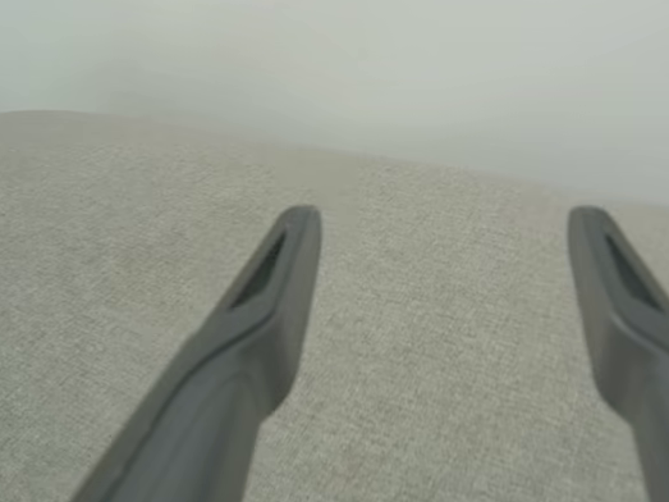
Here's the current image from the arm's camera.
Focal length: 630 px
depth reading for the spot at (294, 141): 66 cm
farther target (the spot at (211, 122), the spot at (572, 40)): the spot at (211, 122)
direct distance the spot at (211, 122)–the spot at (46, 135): 20 cm
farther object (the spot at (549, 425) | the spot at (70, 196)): the spot at (70, 196)
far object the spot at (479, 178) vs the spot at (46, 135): the spot at (46, 135)
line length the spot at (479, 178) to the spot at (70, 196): 26 cm
